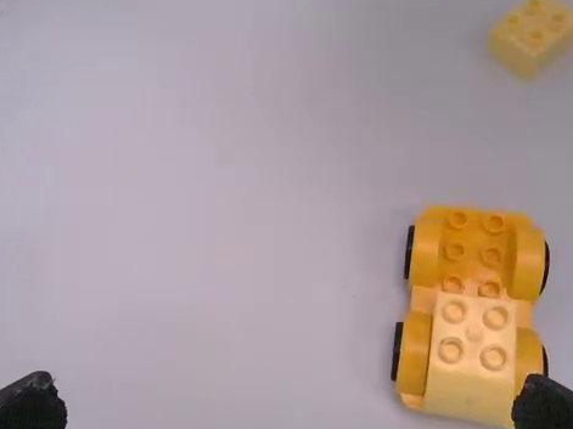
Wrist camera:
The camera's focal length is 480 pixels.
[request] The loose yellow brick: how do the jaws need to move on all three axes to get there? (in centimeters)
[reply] right: 13.7 centimeters, up: 5.6 centimeters, forward: 20.5 centimeters
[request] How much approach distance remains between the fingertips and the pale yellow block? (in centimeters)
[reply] approx. 7.6 centimeters
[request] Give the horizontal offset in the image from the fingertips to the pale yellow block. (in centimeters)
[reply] right: 7.3 centimeters
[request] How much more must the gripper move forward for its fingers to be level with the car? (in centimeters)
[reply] approx. 8.6 centimeters
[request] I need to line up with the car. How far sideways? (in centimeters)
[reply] right: 7.5 centimeters
